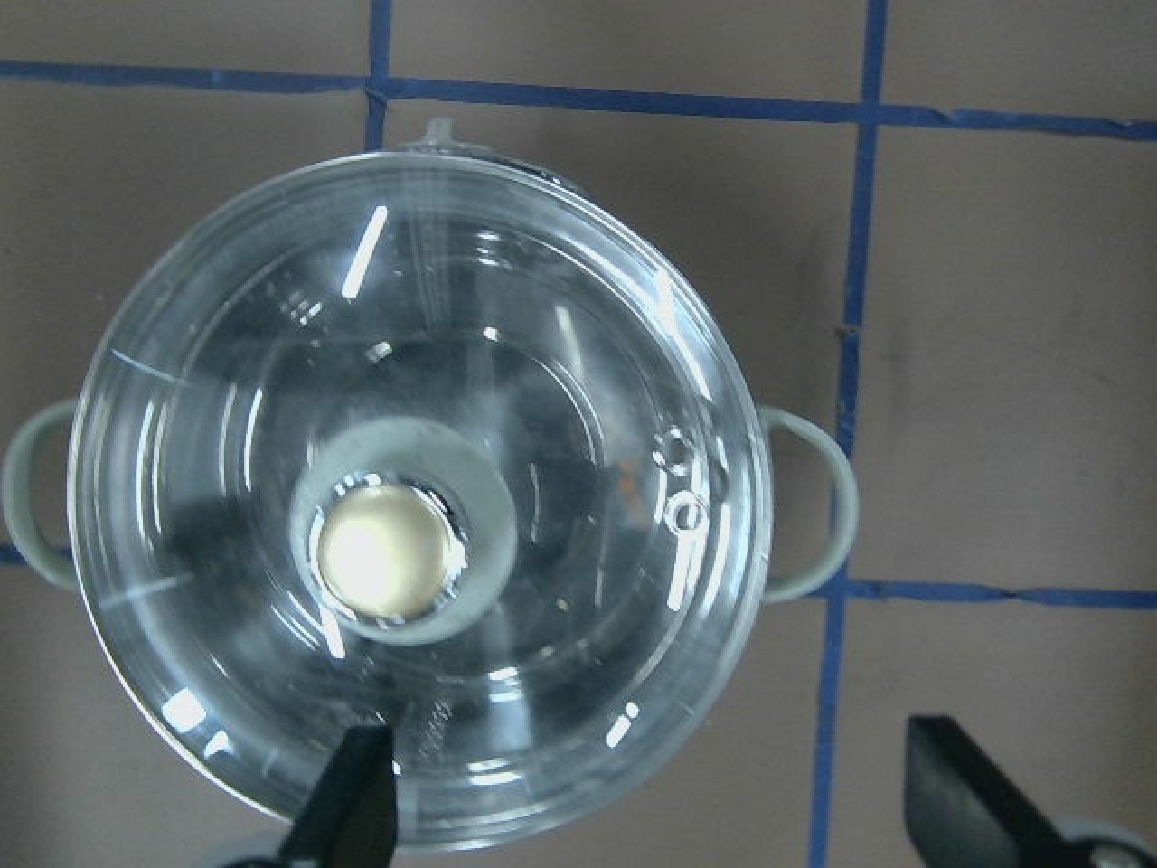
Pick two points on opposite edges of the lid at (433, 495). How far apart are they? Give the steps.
True span ≈ 24.2 cm
Edge pixels: (82, 584), (753, 416)
Span in the image = √((753 - 82)² + (584 - 416)²) = 692 px
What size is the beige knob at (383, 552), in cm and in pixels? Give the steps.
True span ≈ 3.7 cm
Edge pixels: (317, 552), (452, 552)
Span in the image = 452 - 317 = 135 px
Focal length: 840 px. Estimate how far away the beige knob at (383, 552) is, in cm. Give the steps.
Distance = focal length × true span / span in the image = 840 × 3.7 / 135 = 23.0 cm
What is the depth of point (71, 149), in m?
0.411
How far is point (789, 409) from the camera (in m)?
0.427
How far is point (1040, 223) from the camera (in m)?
0.419
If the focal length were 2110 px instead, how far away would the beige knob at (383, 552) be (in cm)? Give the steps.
Distance = focal length × true span / span in the image = 2110 × 3.7 / 135 = 57.8 cm
